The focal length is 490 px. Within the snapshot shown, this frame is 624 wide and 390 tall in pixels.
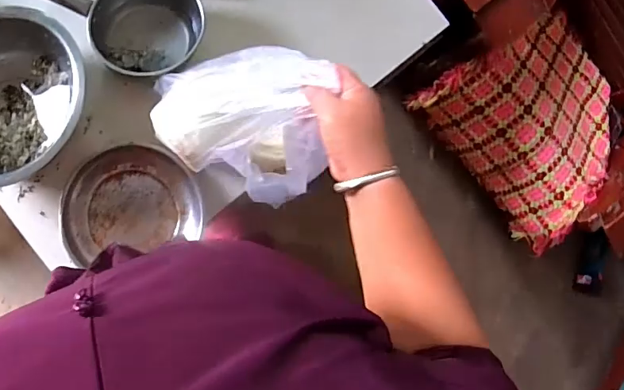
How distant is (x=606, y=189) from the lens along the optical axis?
1.27 meters

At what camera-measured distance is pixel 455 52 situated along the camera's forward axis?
1219 mm

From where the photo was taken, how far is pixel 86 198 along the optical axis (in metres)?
0.65

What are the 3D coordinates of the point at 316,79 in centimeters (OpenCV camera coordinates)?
(0.6, -10.6, 44.2)

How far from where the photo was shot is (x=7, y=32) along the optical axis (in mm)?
601

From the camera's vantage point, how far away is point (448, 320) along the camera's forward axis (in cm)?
39.6

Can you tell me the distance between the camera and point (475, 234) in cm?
152.4

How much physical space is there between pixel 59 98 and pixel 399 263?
0.49m

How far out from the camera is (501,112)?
4.167ft

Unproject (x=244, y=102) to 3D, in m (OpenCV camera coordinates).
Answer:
(-0.071, -0.099, 0.511)

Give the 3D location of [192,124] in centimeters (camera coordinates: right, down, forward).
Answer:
(-14.1, -8.5, 56.5)

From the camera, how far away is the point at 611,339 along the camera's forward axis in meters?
1.74

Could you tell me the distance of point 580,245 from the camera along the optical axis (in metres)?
1.65
